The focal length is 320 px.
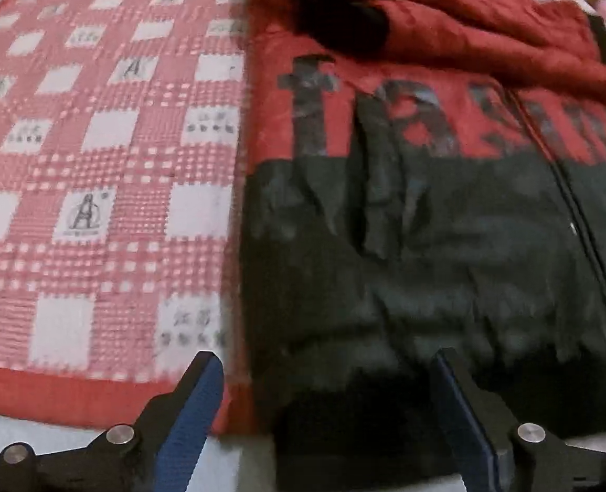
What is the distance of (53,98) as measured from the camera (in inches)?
8.55

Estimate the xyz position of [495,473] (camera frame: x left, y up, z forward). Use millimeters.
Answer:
(-41, -50, 52)

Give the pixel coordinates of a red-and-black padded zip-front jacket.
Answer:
[460,222]

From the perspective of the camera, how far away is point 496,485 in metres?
0.050

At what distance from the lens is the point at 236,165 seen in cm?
21.3

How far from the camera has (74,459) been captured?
5.2cm

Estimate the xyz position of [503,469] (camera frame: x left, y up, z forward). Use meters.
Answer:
(-0.043, -0.049, 0.052)

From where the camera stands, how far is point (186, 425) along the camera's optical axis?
0.079m

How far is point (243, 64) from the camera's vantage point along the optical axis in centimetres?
26.5

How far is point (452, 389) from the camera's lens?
84mm

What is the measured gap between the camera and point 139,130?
0.217 meters
